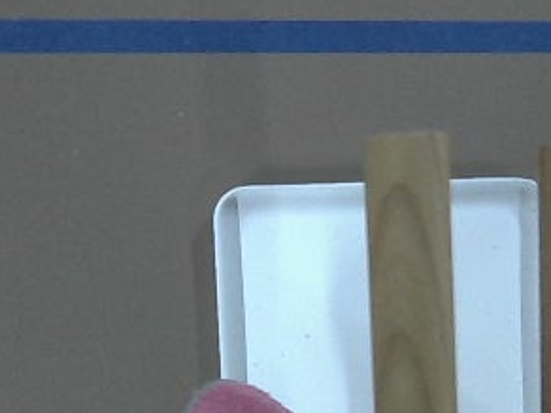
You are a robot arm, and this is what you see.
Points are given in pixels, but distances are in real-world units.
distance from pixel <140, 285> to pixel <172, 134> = 4.8 cm
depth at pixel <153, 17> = 28.3 cm
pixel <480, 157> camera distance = 28.5 cm
